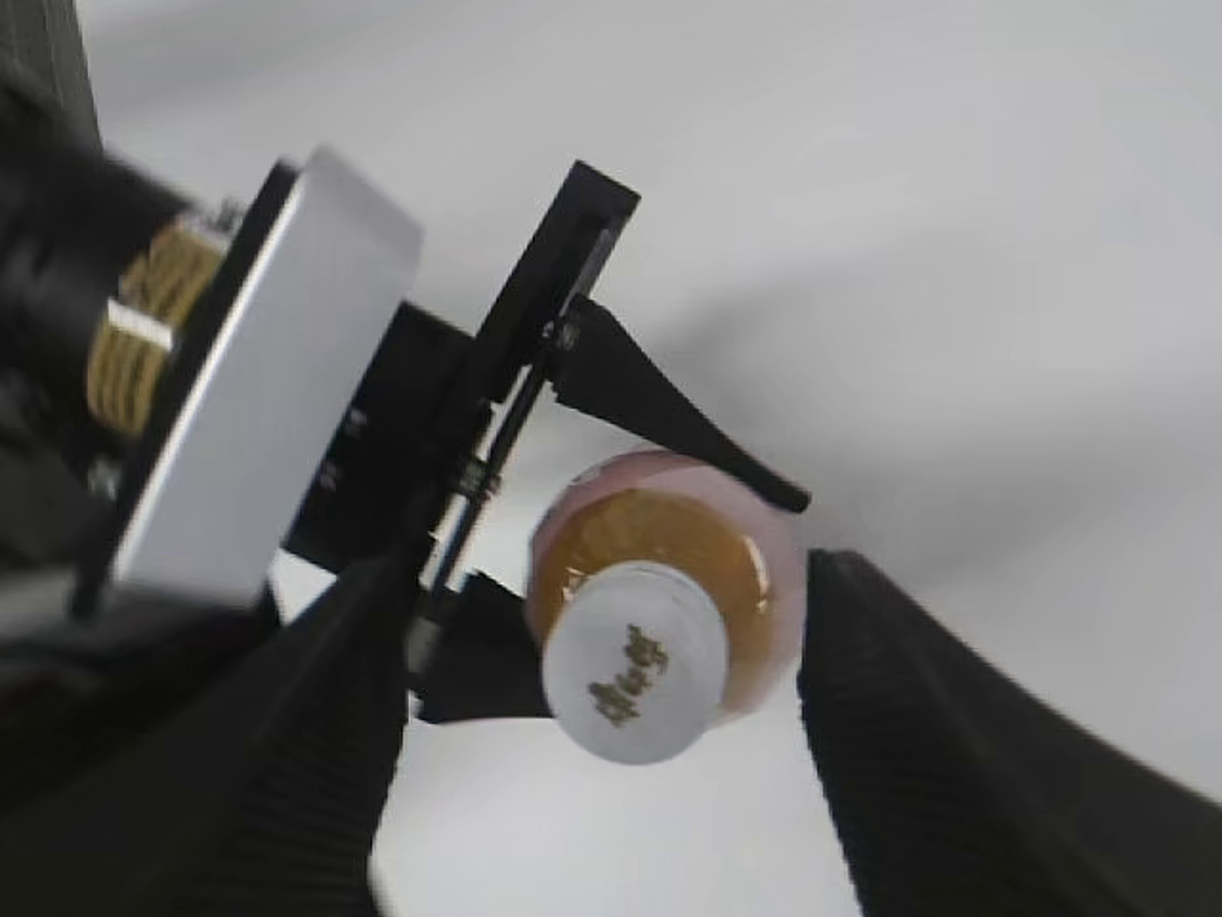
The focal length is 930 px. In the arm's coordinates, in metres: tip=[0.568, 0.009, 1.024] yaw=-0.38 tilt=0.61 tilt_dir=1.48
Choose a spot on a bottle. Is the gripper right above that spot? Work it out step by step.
Bottle: pixel (669, 577)
Where the gripper would land: (635, 612)
Error right in the picture ≈ 0.004 m
Error up in the picture ≈ 0.005 m
Picture right, in the arm's axes = (cos(yaw), sin(yaw)) = (cos(-0.38), sin(-0.38)) = (0.929, -0.371)
Picture up, in the arm's axes = (-sin(yaw), cos(yaw)) = (0.371, 0.929)
Move = error right × picture right + error up × picture up = 0.004 × (0.929, -0.371) + 0.005 × (0.371, 0.929) = (0.006, 0.003) m
Goal = tip + move = (0.568, 0.009) + (0.006, 0.003) = (0.574, 0.012) m
Length of the move = √(0.006² + 0.003²) = 0.007 m
Lined up (within 0.02 m)? 0.007 < 0.02, so yes
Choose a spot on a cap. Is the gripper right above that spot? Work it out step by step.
Cap: pixel (638, 648)
Where the gripper would land: (635, 612)
Error right in the picture ≈ 0.001 m
Error up in the picture ≈ -0.005 m
Picture right, in the arm's axes = (cos(yaw), sin(yaw)) = (cos(-0.38), sin(-0.38)) = (0.929, -0.371)
Picture up, in the arm's axes = (-sin(yaw), cos(yaw)) = (0.371, 0.929)
Move = error right × picture right + error up × picture up = 0.001 × (0.929, -0.371) + (-0.005) × (0.371, 0.929) = (-0.001, -0.005) m
Goal = tip + move = (0.568, 0.009) + (-0.001, -0.005) = (0.567, 0.004) m
Length of the move = √((-0.001)² + (-0.005)²) = 0.005 m
Lined up (within 0.02 m)? 0.005 < 0.02, so yes
